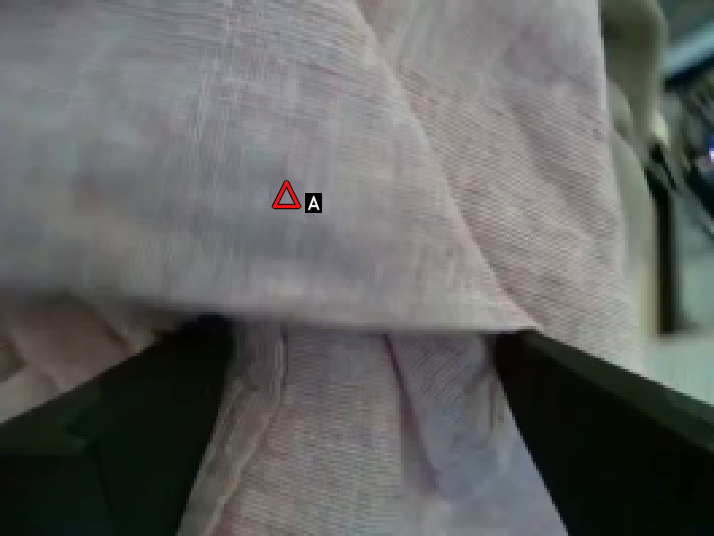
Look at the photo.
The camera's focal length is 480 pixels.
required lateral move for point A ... left
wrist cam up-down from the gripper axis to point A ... up: 38 millimeters
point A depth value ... 85 millimeters
